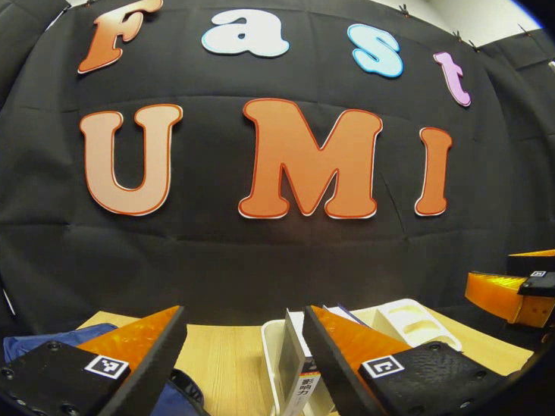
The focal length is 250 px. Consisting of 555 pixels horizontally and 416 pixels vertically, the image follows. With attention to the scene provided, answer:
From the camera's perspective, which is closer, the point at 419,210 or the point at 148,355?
the point at 148,355

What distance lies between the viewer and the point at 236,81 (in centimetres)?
53.0

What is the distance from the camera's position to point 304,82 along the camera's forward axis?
22.40 inches

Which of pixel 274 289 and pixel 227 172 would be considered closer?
pixel 227 172

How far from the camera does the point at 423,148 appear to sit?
2.232 feet

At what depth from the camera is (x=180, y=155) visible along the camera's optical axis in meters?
0.54

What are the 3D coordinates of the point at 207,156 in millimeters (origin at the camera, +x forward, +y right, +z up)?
(554, -168, 142)

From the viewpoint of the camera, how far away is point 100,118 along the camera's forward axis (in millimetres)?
495

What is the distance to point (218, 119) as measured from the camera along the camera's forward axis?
54.2 centimetres

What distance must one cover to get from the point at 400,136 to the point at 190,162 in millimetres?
617

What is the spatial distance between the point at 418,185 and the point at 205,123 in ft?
2.24

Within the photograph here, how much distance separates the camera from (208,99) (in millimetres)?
527

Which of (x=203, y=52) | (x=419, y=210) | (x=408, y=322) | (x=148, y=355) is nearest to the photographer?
(x=148, y=355)

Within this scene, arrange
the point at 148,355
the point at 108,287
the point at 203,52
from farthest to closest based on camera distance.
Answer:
1. the point at 108,287
2. the point at 203,52
3. the point at 148,355

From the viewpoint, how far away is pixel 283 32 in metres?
0.53

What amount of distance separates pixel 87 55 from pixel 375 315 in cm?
117.4

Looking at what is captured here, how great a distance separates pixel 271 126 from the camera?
1.840 feet

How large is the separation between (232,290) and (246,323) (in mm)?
158

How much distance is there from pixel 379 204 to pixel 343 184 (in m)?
0.15

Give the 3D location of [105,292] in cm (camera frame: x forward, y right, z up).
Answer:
(59.6, -53.9, -32.4)

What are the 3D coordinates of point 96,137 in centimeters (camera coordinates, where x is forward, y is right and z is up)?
(50.7, -49.4, 22.0)

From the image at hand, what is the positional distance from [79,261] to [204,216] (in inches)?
18.21
